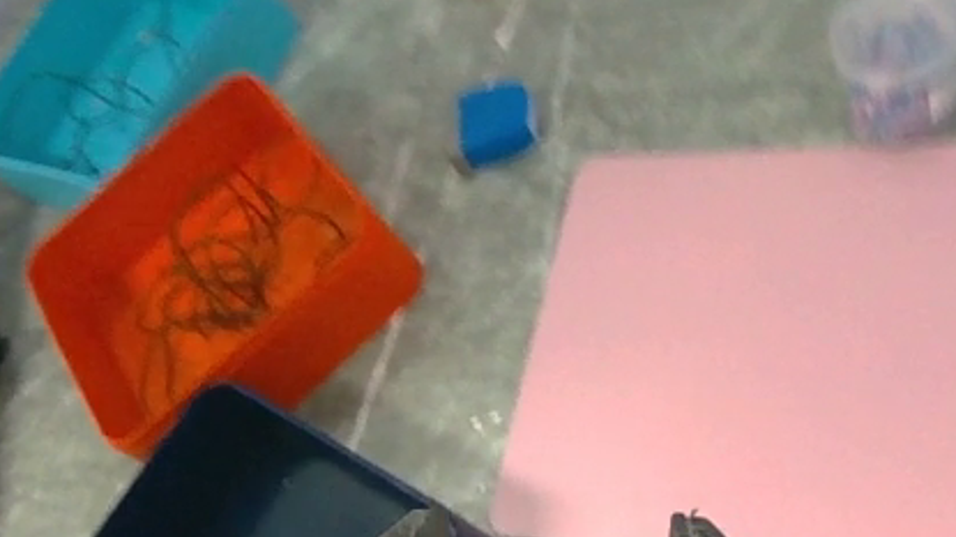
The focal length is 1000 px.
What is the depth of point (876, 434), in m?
0.433
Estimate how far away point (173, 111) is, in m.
0.622
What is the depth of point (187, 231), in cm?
64.3
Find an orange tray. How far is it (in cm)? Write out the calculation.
Pixel: (229, 268)
Endpoints: (84, 398), (338, 170)
Size in pixels = √((338 − 84)² + (398 − 170)²) = 341 px
True size ≈ 19.9 cm
Depth = focal length × true size / size in pixels = 1000 × 19.9 / 341 = 58.4 cm
